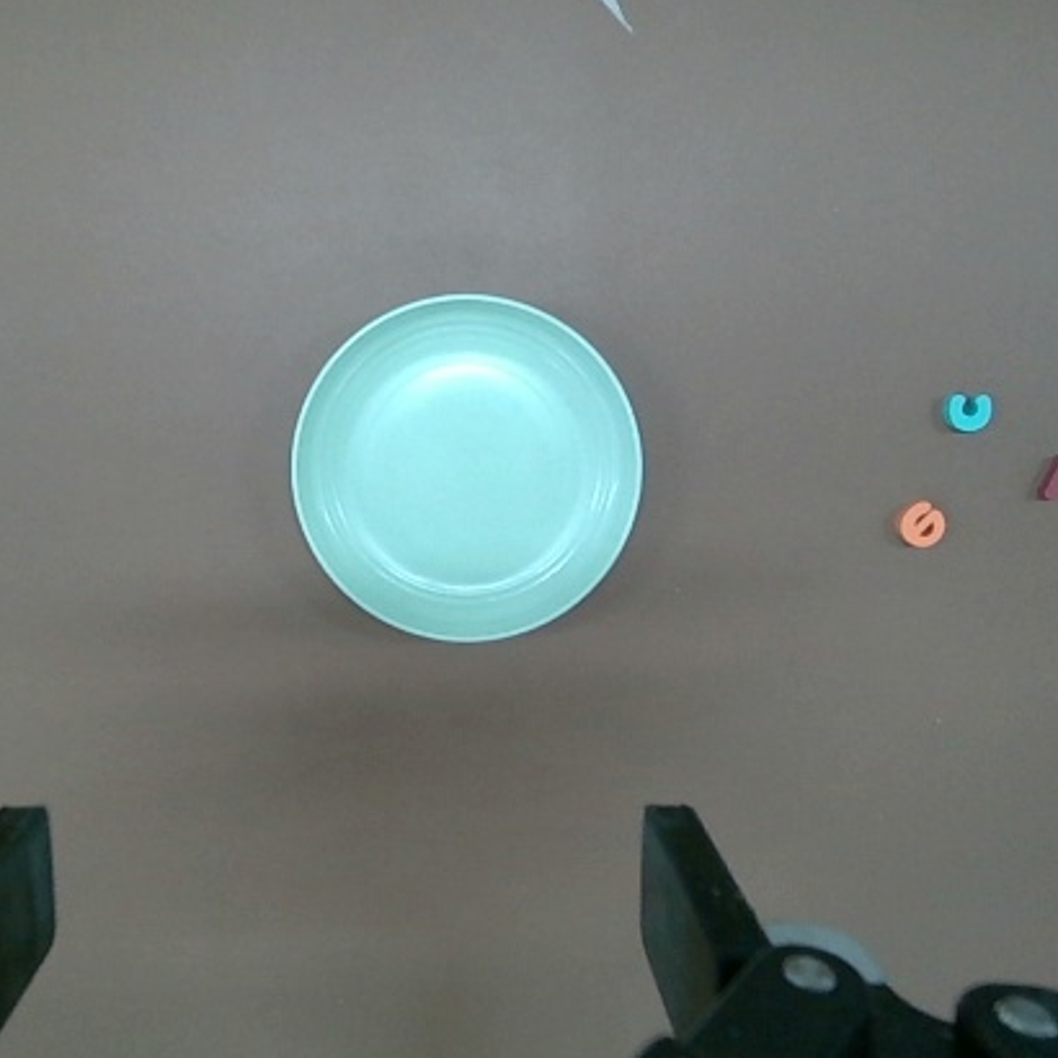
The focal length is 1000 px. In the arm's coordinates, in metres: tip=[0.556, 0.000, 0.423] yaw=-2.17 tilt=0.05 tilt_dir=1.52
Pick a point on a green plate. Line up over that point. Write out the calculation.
Green plate: at (465, 452)
Going straight down, the gripper lands at: (424, 476)
Gap right in the image ≈ 0.024 m
Gap up in the image ≈ 0.013 m
Image right, in the arm's axes = (cos(yaw), sin(yaw)) = (cos(-2.17), sin(-2.17)) = (-0.564, -0.826)
Image up, in the arm's axes = (-sin(yaw), cos(yaw)) = (0.826, -0.564)
Move = gap right × image right + gap up × image up = 0.024 × (-0.564, -0.826) + 0.013 × (0.826, -0.564) = (-0.003, -0.027) m
Target = tip + move = (0.556, 0.000) + (-0.003, -0.027) = (0.553, -0.027) m
Length of the move = √((-0.003)² + (-0.027)²) = 0.027 m
Lined up already (within 0.02 m)? 0.027 ≥ 0.02, so no
